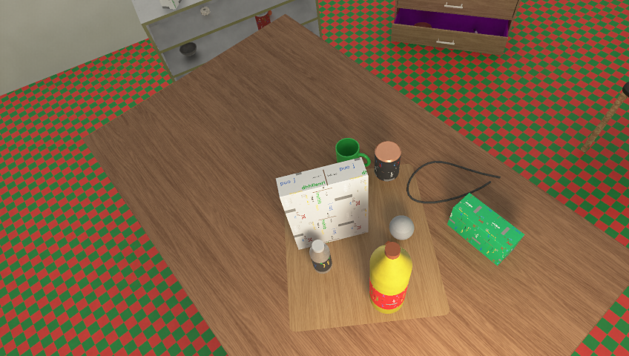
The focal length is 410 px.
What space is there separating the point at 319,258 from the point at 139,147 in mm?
796

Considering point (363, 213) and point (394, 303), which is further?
point (363, 213)

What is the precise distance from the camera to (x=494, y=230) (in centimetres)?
101.2

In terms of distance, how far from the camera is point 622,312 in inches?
68.52

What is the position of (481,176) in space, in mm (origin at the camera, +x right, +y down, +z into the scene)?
(490, -3, 1212)

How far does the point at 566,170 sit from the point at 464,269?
1.422 meters

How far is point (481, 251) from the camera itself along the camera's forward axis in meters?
1.087

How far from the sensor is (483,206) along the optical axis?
3.440 feet

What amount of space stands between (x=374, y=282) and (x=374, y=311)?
19.3 cm

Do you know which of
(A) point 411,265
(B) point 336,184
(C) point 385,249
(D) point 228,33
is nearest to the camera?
(C) point 385,249

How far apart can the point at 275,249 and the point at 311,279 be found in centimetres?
13.5

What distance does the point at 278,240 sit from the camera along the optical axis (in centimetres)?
117.3

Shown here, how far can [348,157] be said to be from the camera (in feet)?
3.917

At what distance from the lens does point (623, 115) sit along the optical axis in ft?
7.453

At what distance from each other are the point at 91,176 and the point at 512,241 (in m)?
2.329

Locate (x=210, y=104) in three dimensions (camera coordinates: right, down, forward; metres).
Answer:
(-0.378, -0.265, 1.492)

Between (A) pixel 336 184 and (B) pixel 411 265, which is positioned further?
(A) pixel 336 184

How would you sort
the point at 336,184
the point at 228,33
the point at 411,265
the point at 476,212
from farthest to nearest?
the point at 228,33, the point at 476,212, the point at 336,184, the point at 411,265

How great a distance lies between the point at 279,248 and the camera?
3.808ft

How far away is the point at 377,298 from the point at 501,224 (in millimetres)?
362

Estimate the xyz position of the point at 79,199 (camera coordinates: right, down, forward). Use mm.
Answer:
(-1355, 122, 2374)

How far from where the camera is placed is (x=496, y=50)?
101.35 inches

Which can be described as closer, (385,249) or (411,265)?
(385,249)
